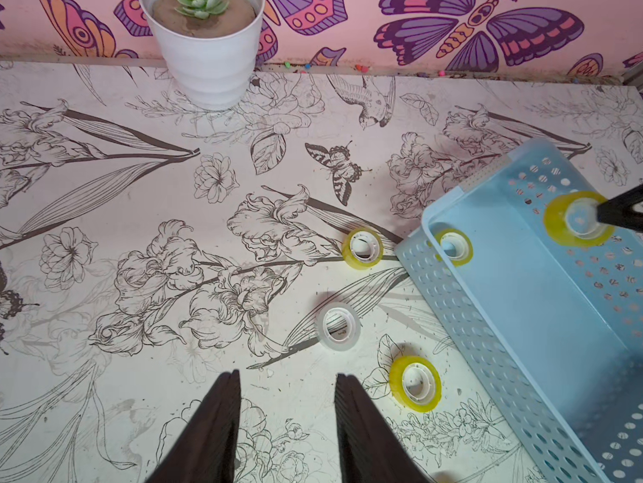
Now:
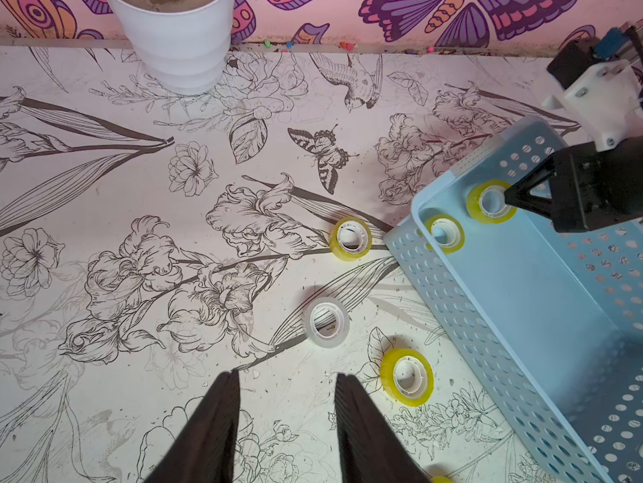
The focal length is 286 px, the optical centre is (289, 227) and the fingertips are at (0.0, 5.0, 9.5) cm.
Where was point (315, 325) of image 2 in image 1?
[328, 329]
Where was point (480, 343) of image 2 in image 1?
[487, 352]
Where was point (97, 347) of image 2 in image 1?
[123, 339]
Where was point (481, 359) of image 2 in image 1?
[488, 369]
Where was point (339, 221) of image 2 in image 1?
[351, 231]
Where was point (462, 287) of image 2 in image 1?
[470, 297]
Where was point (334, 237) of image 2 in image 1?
[346, 246]
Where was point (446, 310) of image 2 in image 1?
[454, 320]
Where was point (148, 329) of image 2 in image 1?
[170, 325]
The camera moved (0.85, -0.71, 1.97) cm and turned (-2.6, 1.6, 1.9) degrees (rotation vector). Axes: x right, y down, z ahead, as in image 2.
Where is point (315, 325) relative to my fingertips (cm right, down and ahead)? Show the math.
In image 1: (328, 329)
Lens distortion: small
With the camera's turn undone = (328, 329) rotated by (2.6, -1.6, -1.9) degrees = (322, 313)
Shift in y = 313 - 325 = -12 px
Pixels from centre = 313 - 227 = 86 px
Depth = (focal length * move down - pixels from centre * move ahead) / shift = (286 * (-0.71) - 86 * 1.97) / (-12) = (-203.06 - 169.42) / (-12) = -372.48 / (-12) = 31.0 cm
Right of the camera: about 2.8 cm
Down from the camera: about 10.0 cm
From the fingertips = (right, down, depth) - fingertips = (2.8, 10.0, 31.0) - (0.0, 5.0, 9.5) = (2.8, 5.0, 21.5) cm
Would closing now pinch that exact spot? no
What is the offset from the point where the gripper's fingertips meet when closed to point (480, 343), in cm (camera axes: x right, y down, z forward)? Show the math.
In image 1: (487, 352)
Lens distortion: small
With the camera's turn undone = (487, 352) rotated by (2.6, -1.6, -1.9) degrees = (476, 328)
Shift in y = 328 - 343 = -15 px
Pixels from centre = 328 - 227 = 101 px
Depth = (focal length * move down - pixels from centre * move ahead) / shift = (286 * (-0.71) - 101 * 1.97) / (-15) = (-203.06 - 198.97) / (-15) = -402.03 / (-15) = 26.8 cm
Right of the camera: about 18.0 cm
Down from the camera: about 10.2 cm
From the fingertips = (right, down, depth) - fingertips = (18.0, 10.2, 26.8) - (0.0, 5.0, 9.5) = (18.0, 5.2, 17.3) cm
Would closing now pinch that exact spot? no
